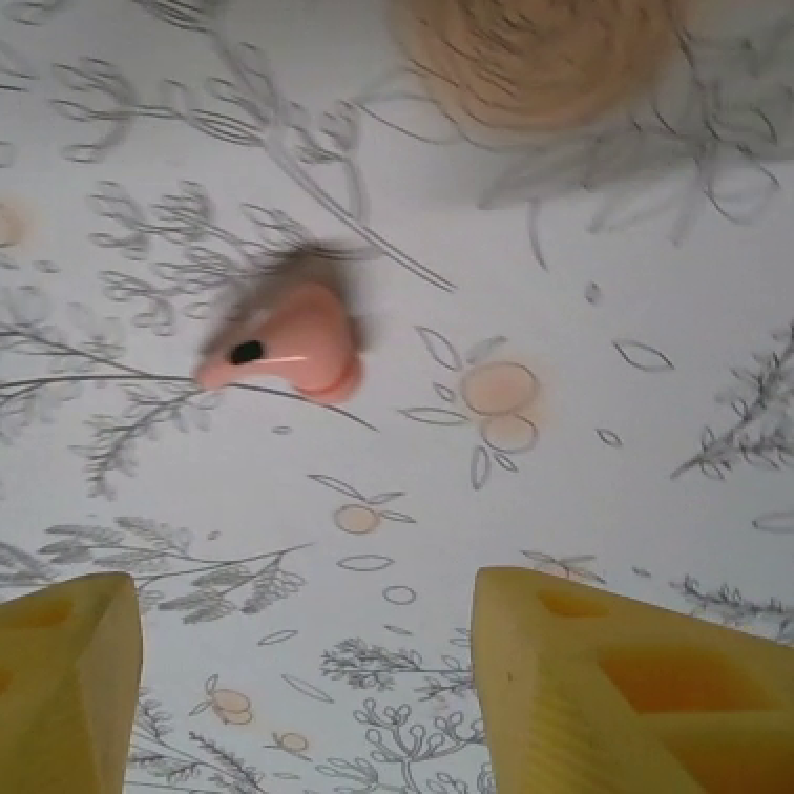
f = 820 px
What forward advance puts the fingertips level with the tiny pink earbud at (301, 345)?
4.6 cm
